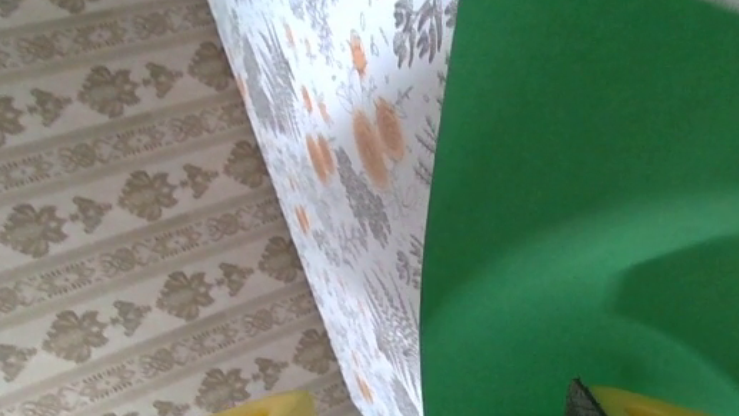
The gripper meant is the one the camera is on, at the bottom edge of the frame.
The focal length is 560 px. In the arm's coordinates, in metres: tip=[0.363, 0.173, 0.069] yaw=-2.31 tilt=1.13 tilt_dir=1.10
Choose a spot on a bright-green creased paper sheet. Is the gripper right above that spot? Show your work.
Bright-green creased paper sheet: pixel (661, 208)
Going straight down, the gripper lands at: (638, 321)
Offset right in the image ≈ -0.005 m (measured parallel to the ground, though from here the point appears right of the landing spot)
Offset up in the image ≈ 0.024 m
Image right, in the arm's axes = (cos(yaw), sin(yaw)) = (cos(-2.31), sin(-2.31)) = (-0.674, -0.739)
Image up, in the arm's axes = (-sin(yaw), cos(yaw)) = (0.739, -0.674)
Move = offset right × image right + offset up × image up = -0.005 × (-0.674, -0.739) + 0.024 × (0.739, -0.674) = (0.021, -0.012) m
Target = tip + move = (0.363, 0.173) + (0.021, -0.012) = (0.384, 0.161) m
Distance to move = √(0.021² + (-0.012)²) = 0.024 m
Lined up (within 0.02 m)? 0.024 ≥ 0.02, so no
